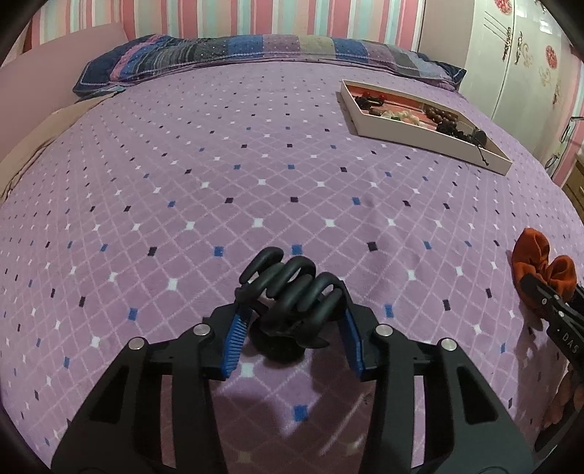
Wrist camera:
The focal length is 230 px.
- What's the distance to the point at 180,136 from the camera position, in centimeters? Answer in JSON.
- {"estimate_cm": 26.8}
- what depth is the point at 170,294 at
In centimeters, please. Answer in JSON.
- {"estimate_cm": 12.2}
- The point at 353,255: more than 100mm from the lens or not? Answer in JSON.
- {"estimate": true}
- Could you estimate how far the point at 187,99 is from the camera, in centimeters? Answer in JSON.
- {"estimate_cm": 39.6}
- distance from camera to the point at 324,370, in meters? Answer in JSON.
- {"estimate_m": 0.099}
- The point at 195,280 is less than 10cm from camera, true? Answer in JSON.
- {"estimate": false}
